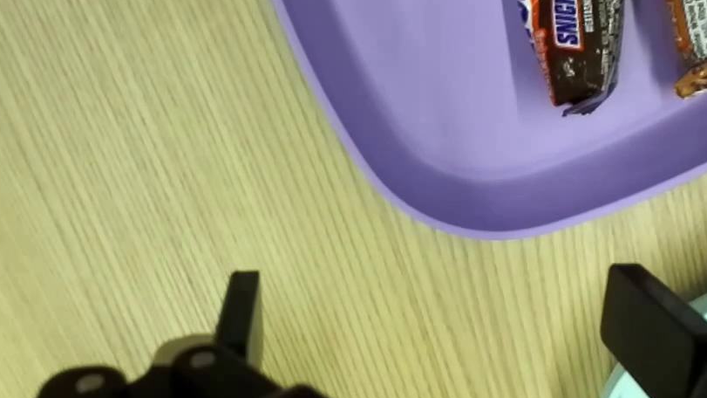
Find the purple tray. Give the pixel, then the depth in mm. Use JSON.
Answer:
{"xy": [438, 52], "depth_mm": 258}

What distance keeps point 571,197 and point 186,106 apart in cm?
16.3

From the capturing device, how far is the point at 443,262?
0.29 meters

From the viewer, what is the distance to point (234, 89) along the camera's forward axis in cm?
26.8

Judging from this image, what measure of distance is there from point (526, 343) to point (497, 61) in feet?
0.43

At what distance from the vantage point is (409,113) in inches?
10.48

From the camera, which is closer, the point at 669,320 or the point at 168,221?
the point at 669,320

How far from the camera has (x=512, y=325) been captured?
0.970 ft

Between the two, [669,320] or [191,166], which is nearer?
[669,320]

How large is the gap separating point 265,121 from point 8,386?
0.20 meters

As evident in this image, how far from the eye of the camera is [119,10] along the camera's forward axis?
261 millimetres

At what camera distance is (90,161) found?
11.10 inches

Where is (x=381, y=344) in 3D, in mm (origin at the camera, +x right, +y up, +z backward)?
(13, -69, -303)

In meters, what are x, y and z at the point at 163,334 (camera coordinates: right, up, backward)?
(-0.094, -0.067, -0.308)

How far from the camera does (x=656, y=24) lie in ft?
0.82

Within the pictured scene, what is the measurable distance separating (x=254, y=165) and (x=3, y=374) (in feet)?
0.60

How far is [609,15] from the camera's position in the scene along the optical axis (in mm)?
221

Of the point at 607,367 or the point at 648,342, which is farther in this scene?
the point at 607,367
